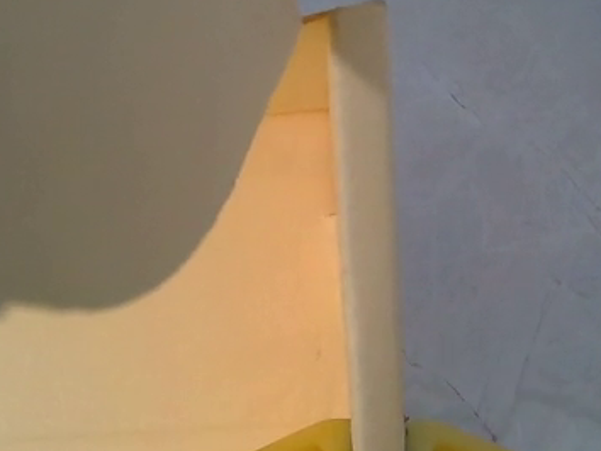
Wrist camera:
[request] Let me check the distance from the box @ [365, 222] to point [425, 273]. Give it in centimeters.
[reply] 18.3
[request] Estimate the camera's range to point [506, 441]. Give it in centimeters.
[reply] 21.8
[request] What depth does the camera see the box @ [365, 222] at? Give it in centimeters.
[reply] 6.3
